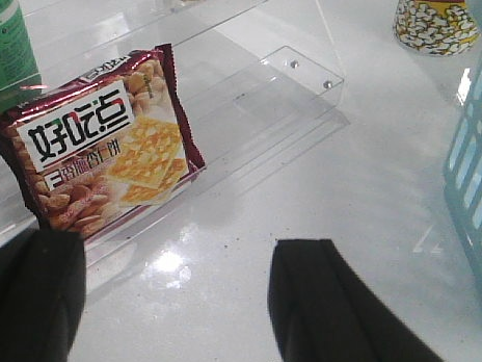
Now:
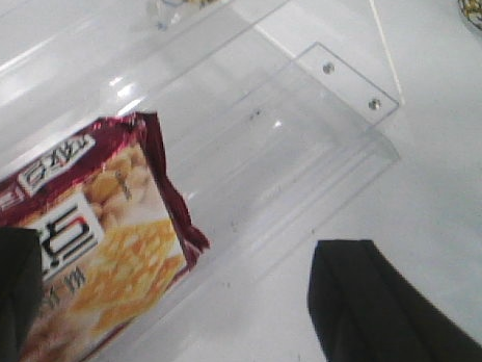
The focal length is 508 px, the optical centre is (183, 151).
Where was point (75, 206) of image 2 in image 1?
[117, 89]
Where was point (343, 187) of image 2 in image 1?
[306, 140]
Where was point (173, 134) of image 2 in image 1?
hidden
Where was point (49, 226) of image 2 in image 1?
[100, 98]
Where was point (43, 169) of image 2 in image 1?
[96, 71]
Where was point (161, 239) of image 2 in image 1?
[171, 140]
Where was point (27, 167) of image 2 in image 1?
[85, 74]
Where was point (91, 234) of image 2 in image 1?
[126, 115]
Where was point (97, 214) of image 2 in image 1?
[130, 100]
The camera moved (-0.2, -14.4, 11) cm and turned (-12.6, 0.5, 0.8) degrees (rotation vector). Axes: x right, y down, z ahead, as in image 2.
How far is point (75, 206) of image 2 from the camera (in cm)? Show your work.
Match in image 1: (117, 89)
Lens distortion: small
Without the rotation = (117, 89) rotated by (12.6, -0.5, -0.8) degrees = (107, -29)
Shift in y = -29 - 206 = -235 px
Pixels from centre = -29 - 151 = -180 px
Depth = (focal length * move down - pixels from centre * move ahead) / shift = (508 * (-14.4) - (-180) * 11) / (-235) = (-7315.2 - (-1980)) / (-235) = -5335.2 / (-235) = 22.7 cm
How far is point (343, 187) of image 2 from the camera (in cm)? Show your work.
Match in image 1: (306, 140)
Lens distortion: small
Without the rotation = (306, 140) rotated by (12.6, -0.5, -0.8) degrees = (304, 24)
Shift in y = 24 - 187 = -163 px
Pixels from centre = 24 - 151 = -127 px
Depth = (focal length * move down - pixels from centre * move ahead) / shift = (508 * (-14.4) - (-127) * 11) / (-163) = (-7315.2 - (-1397)) / (-163) = -5918.2 / (-163) = 36.3 cm
